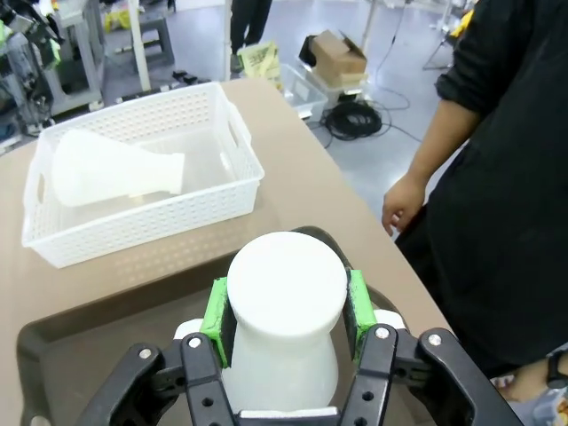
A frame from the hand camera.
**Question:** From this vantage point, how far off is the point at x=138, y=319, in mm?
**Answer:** 309 millimeters.

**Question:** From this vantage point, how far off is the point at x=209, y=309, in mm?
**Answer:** 123 millimeters.

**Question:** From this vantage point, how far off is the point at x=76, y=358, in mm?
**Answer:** 272 millimeters.

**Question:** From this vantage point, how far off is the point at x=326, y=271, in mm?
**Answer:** 132 millimeters.

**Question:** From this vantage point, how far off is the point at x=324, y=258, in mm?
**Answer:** 136 millimeters.

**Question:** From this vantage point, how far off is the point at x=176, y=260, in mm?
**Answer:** 358 millimeters.

